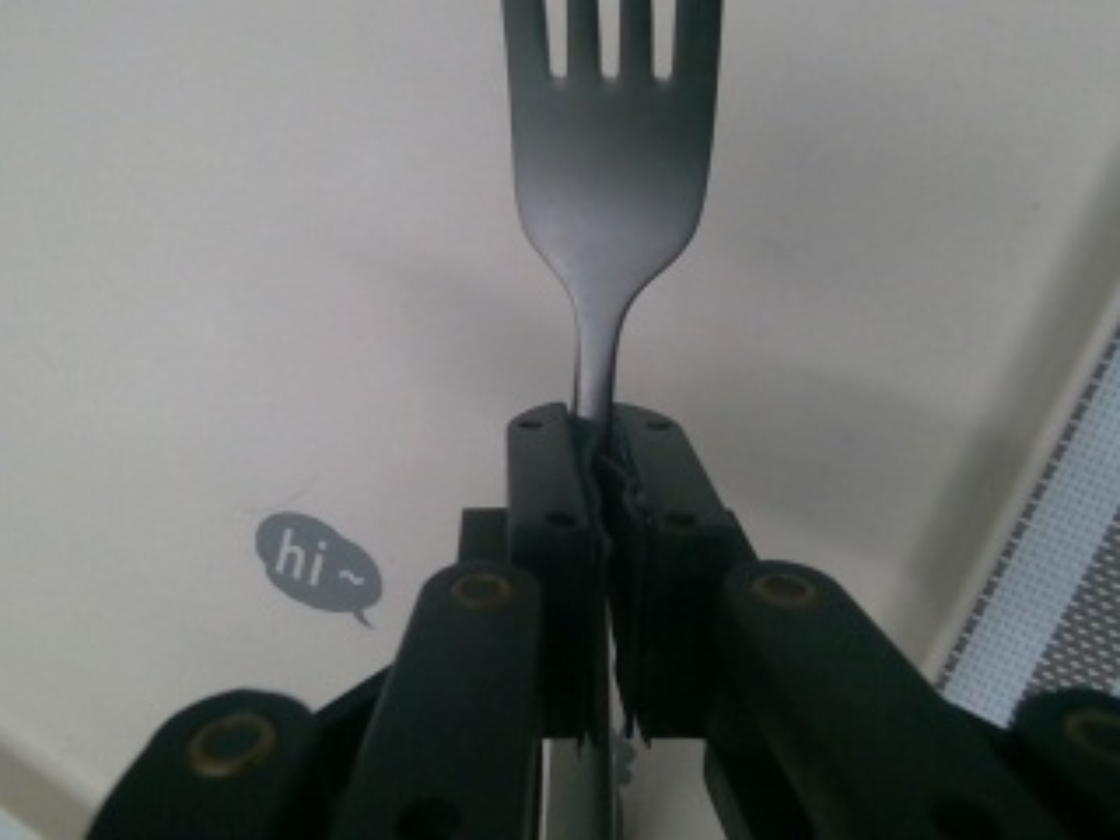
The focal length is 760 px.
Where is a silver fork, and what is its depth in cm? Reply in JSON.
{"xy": [610, 134], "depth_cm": 9.4}
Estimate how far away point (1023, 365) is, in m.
0.132
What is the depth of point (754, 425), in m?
0.144
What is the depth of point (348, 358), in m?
0.167
